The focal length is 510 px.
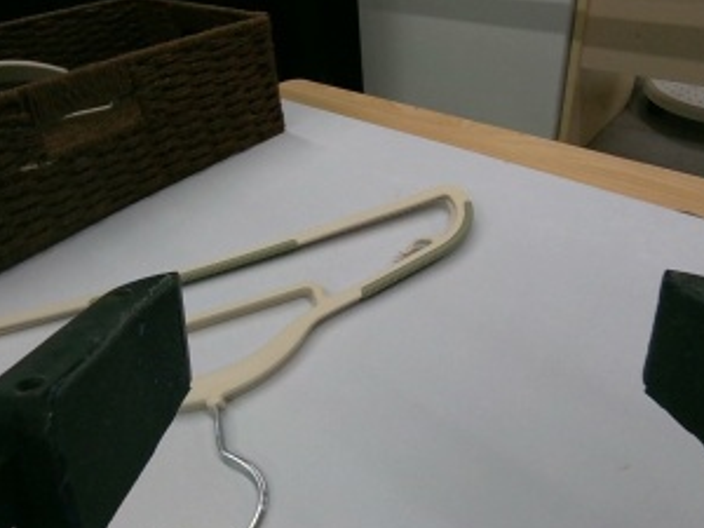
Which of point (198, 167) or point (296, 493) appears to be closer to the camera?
point (296, 493)

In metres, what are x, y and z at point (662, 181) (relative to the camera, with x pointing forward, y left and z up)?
(0.432, -0.271, 0.072)

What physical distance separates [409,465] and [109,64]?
1.207 feet

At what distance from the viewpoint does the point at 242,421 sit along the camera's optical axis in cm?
27.4

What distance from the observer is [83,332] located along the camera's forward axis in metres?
0.07

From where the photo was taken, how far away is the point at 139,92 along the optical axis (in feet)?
1.40

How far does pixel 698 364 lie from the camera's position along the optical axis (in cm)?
8.1

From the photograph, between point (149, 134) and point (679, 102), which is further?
point (679, 102)

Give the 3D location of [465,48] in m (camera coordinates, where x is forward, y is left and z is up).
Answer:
(1.526, -0.346, 0.656)

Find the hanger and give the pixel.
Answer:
(320,296)

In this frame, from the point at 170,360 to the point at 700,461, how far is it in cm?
24.6

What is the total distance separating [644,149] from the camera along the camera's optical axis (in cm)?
160.0

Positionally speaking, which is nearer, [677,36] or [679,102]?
[677,36]

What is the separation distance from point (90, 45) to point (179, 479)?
56.0cm

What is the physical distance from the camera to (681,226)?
13.87 inches

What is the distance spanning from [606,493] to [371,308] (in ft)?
0.54

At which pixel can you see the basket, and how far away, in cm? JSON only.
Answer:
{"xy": [50, 130], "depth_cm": 38.9}

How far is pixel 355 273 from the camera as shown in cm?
35.7

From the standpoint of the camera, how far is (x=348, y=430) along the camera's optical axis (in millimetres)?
261
